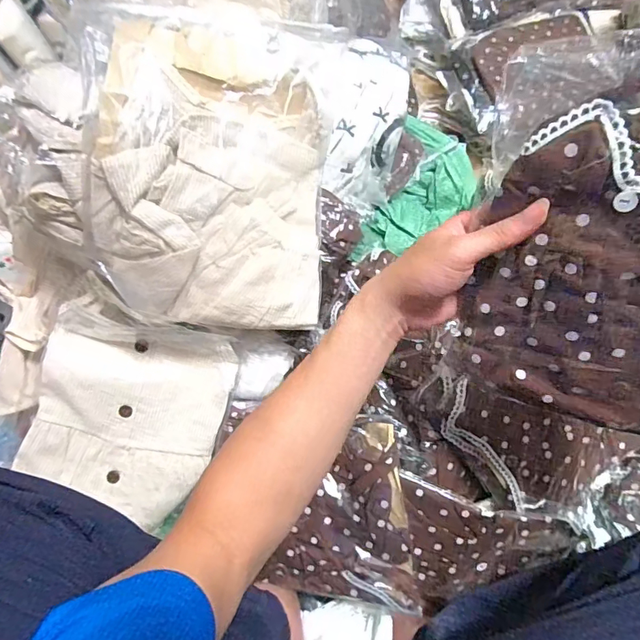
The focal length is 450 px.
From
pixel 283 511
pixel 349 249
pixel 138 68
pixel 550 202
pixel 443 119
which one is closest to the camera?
pixel 550 202

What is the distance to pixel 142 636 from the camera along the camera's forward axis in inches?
10.11

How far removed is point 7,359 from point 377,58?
614 millimetres

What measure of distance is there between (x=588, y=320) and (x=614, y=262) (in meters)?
0.045

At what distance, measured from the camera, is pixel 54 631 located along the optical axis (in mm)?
260

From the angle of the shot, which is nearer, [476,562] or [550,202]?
[550,202]

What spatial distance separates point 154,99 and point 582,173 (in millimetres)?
368

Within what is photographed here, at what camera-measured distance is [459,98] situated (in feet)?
3.129

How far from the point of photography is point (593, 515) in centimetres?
54.5

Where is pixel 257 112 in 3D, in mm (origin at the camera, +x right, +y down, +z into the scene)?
(-65, -218, 469)

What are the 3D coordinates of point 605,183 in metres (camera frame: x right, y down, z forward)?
(0.179, -0.086, 0.281)

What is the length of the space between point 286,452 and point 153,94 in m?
0.348

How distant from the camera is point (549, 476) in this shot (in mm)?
517

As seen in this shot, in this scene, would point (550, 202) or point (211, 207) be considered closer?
point (550, 202)

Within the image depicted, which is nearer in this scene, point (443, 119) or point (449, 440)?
point (449, 440)

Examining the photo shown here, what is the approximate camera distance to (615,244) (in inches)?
11.56

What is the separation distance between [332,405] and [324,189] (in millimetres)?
310

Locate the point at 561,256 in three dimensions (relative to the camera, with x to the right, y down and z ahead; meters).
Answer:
(0.168, -0.044, 0.311)

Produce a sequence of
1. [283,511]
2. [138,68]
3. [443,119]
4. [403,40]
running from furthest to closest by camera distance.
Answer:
[403,40] → [443,119] → [138,68] → [283,511]

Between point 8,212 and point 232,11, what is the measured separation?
345 millimetres

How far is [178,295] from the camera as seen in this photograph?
48.6cm

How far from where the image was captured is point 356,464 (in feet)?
1.643

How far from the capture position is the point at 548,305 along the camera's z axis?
32.9cm
